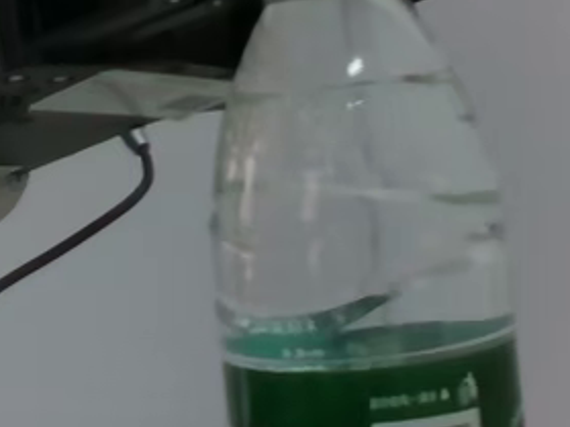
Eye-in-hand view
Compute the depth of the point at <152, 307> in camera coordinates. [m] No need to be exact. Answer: It's roughly 0.90 m from the lens.
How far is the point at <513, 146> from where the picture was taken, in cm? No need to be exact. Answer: Around 73 cm.
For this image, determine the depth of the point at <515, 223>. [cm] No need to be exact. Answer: About 73 cm.
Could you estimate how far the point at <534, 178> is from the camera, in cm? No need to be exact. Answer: 72 cm or so.
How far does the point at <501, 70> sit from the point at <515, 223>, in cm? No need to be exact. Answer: Roughly 9 cm in a straight line.
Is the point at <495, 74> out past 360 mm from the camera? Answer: yes
